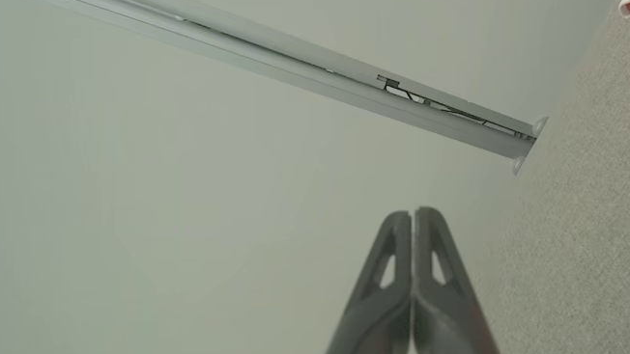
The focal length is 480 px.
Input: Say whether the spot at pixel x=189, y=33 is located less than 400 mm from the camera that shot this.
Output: No
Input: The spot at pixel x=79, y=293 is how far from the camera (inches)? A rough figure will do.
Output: Roughly 41 in
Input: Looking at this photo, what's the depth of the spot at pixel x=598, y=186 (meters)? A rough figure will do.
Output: Roughly 0.27 m
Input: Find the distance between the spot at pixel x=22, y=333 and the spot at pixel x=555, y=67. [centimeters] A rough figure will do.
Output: Roughly 118 cm
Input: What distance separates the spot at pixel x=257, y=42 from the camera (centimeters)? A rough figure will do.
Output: Roughly 74 cm
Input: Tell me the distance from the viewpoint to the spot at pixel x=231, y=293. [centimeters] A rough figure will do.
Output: Roughly 98 cm
